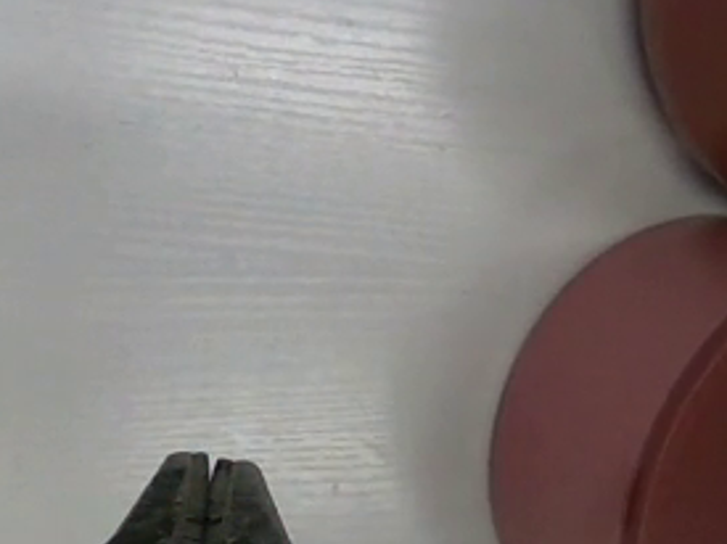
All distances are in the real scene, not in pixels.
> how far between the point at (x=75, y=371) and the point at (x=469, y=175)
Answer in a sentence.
It comes to 12.1 cm.
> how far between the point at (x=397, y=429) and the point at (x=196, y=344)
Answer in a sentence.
It comes to 6.6 cm.
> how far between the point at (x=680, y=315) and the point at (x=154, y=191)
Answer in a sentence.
It comes to 13.8 cm.
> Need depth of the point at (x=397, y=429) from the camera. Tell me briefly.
29.8 cm or so.
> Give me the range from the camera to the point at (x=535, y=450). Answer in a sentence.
It's roughly 29.3 cm from the lens.
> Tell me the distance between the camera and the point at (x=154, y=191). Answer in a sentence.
The point at (x=154, y=191) sits about 25.9 cm away.
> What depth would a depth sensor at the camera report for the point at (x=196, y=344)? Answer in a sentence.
Its depth is about 26.9 cm.
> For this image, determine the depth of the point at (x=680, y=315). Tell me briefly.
Roughly 27.4 cm from the viewpoint.
